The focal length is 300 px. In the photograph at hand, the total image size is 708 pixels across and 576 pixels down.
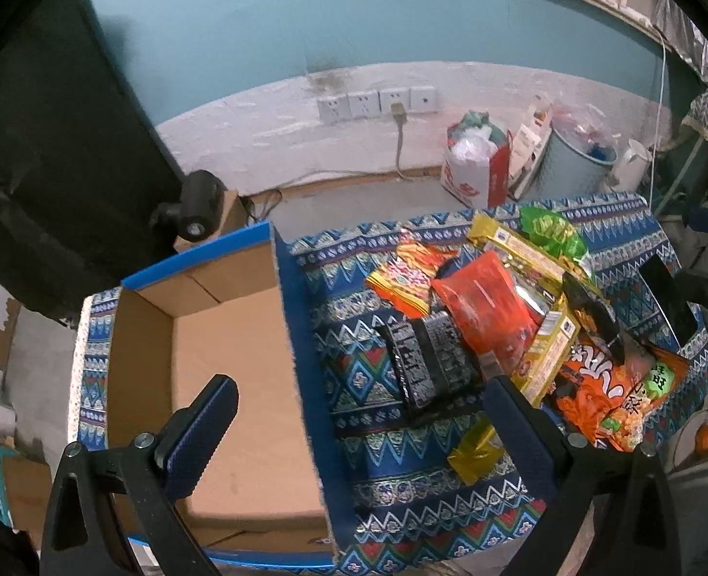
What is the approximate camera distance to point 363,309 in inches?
13.14

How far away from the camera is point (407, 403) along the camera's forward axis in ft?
0.854

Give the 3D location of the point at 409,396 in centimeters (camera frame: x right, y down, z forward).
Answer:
(5.1, 10.1, 26.1)

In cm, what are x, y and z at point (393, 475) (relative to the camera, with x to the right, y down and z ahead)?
(3.8, 18.0, 24.4)

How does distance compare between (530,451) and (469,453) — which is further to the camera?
(469,453)

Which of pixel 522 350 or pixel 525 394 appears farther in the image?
pixel 522 350

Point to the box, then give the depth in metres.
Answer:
(245,400), 0.318 metres

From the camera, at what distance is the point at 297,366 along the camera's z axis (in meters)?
0.214

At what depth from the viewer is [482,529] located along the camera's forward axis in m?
0.199

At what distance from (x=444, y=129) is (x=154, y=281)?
0.862 meters

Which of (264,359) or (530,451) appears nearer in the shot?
(530,451)

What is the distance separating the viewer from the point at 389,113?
29.60 inches

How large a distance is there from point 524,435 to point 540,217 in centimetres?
34.1

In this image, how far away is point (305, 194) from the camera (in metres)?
0.988

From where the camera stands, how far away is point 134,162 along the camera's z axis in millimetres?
604

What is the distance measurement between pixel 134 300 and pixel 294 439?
0.270 meters

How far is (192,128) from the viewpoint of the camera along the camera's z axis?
0.711 metres

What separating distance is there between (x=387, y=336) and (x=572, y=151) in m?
0.776
